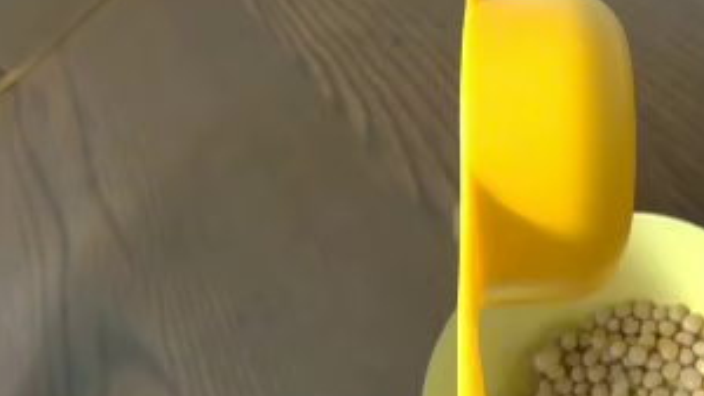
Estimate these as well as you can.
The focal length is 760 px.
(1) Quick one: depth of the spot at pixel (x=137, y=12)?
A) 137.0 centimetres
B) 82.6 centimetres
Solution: B
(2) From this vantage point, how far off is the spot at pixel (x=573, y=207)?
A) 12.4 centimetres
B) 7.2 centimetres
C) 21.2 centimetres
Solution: A
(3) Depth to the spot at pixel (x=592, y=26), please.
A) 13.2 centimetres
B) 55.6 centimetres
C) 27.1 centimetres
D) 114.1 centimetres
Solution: A
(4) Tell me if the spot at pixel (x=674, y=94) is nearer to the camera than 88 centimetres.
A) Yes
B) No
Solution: A
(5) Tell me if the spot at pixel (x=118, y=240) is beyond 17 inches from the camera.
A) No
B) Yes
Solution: B
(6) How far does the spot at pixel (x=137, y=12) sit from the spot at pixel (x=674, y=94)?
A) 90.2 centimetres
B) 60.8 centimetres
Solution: B
